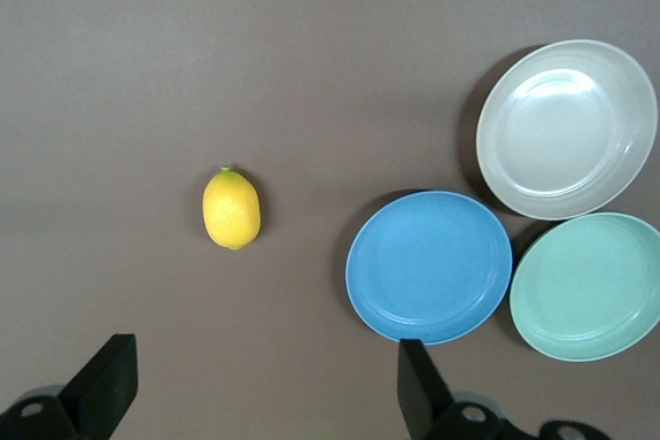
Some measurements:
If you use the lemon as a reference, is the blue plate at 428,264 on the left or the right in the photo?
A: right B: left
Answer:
A
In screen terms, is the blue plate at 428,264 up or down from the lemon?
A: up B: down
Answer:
B
